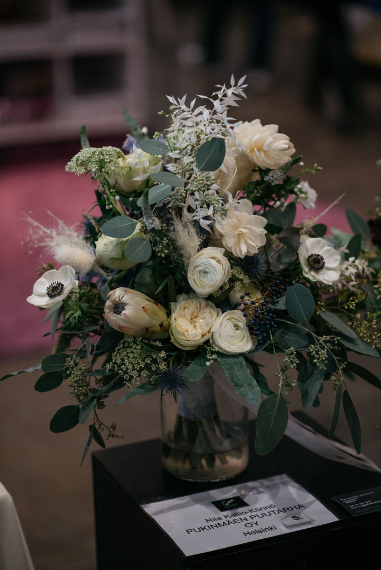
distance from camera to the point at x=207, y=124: 133.8cm.
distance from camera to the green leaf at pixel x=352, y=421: 136.8cm.
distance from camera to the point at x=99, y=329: 140.1cm.
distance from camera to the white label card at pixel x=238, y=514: 139.2cm.
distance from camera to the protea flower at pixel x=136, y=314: 129.9cm.
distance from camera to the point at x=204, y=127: 134.2cm.
